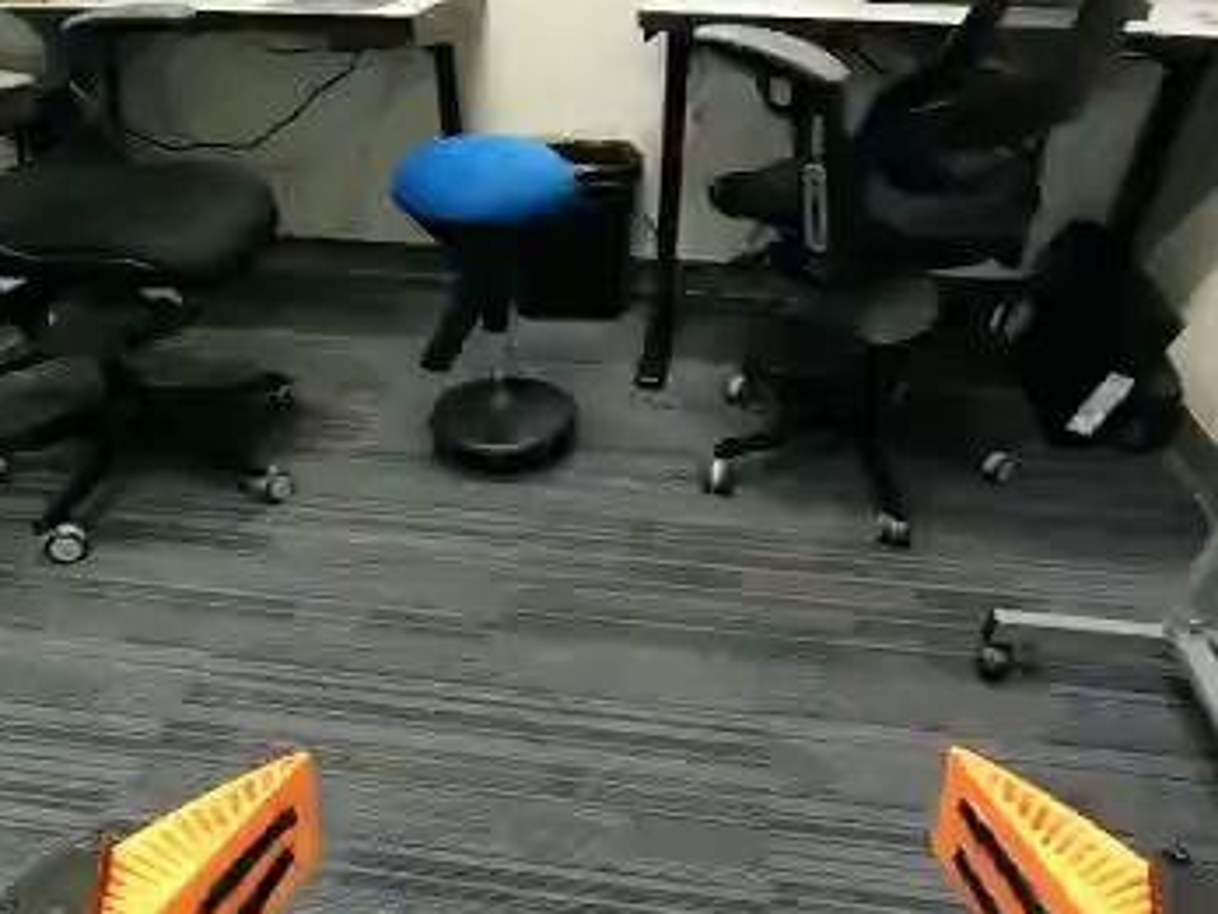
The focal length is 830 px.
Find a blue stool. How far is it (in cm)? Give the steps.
Pixel: (477, 190)
Edges: (484, 134), (484, 467)
Span in the image = 467 - 134 = 333 px
Real span ≈ 60.5 cm
Depth = focal length · real span / span in the image = 830 · 60.5 / 333 = 150.8 cm
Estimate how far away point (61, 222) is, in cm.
133.3
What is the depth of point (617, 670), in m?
1.353
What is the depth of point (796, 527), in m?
1.638
